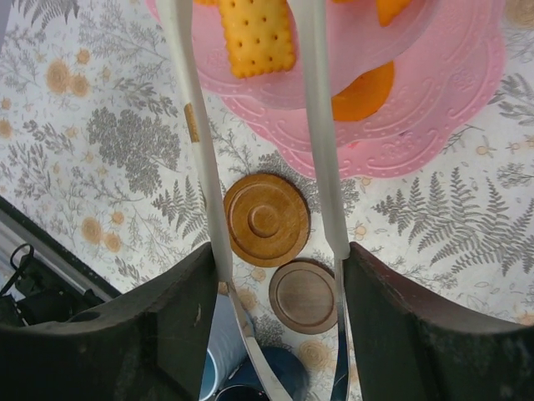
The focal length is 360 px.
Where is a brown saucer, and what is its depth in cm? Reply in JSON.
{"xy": [302, 294], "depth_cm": 41.7}
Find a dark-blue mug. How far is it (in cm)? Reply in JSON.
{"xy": [288, 372], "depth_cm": 41.0}
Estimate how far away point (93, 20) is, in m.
0.466
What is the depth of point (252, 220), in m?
0.424
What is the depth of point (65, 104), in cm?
50.4
